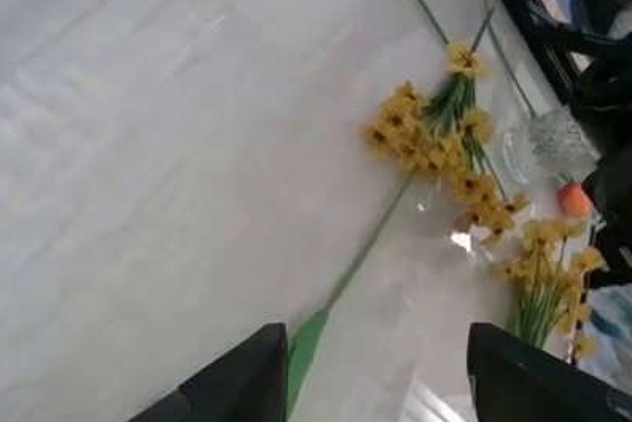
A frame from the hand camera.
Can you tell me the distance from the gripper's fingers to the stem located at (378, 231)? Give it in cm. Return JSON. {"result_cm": 29.5}
